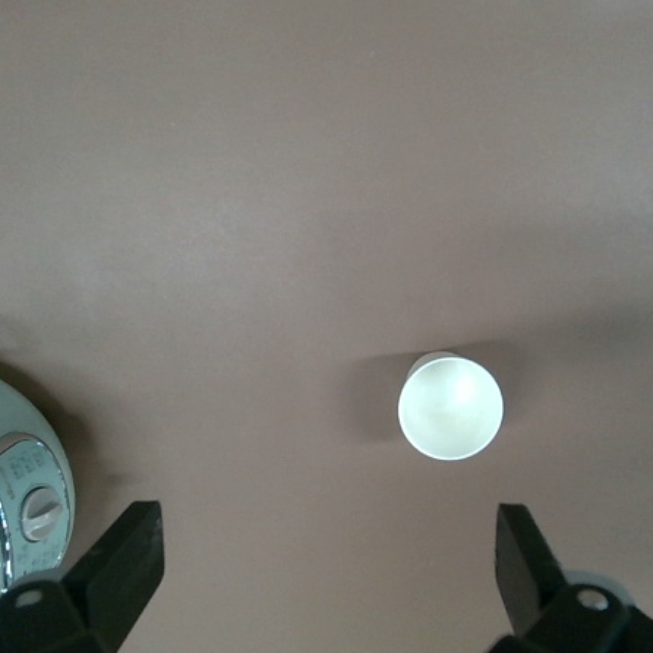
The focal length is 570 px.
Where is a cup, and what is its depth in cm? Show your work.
Location: (450, 400)
Endpoints: (431, 455), (470, 360)
Apparent span = sqrt((470 - 431)**2 + (455 - 360)**2) = 103 px
Physical span ~ 7.7 cm
Depth = focal length * physical span / apparent span = 570 * 7.7 / 103 = 42.6 cm
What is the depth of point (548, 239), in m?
0.479
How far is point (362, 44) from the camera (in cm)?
46.3
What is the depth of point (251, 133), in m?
0.476
